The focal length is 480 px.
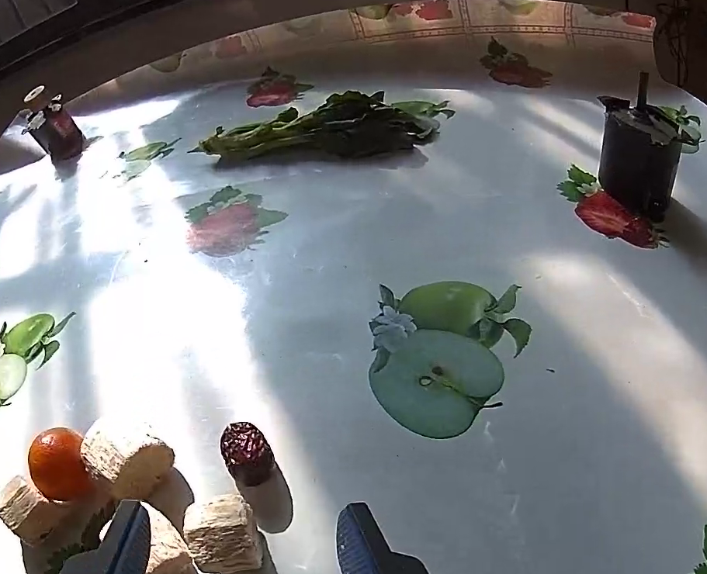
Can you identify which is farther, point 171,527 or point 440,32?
point 440,32

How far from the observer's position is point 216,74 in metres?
0.539

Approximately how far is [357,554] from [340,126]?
315 millimetres

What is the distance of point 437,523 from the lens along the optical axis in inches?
6.21

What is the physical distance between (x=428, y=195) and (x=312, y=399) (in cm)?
16.7

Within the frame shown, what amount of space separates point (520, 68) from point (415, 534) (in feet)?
1.604

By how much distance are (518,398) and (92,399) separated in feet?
0.689

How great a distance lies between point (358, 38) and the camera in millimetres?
504

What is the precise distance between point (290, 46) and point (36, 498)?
0.529 meters

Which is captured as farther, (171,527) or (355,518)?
(171,527)

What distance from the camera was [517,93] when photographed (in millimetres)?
435

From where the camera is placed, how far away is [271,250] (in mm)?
285

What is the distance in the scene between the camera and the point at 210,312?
0.252 metres

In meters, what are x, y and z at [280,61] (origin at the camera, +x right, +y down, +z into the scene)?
(-0.071, -0.274, 0.525)

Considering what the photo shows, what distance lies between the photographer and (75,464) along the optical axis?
16.4cm

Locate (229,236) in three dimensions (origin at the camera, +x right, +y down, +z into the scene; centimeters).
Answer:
(-7.9, -3.4, 30.4)

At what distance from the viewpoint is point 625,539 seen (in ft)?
0.467

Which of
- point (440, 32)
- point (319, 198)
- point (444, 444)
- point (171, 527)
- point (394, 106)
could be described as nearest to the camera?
point (171, 527)

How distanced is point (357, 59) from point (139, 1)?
92.8 centimetres

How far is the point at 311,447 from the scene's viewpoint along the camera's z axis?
18.6 centimetres

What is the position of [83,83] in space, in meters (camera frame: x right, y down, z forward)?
(-0.701, -0.620, 1.106)

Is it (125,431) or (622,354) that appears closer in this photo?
(125,431)

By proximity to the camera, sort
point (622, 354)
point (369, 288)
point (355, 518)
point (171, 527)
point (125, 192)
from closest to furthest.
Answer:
point (355, 518), point (171, 527), point (622, 354), point (369, 288), point (125, 192)
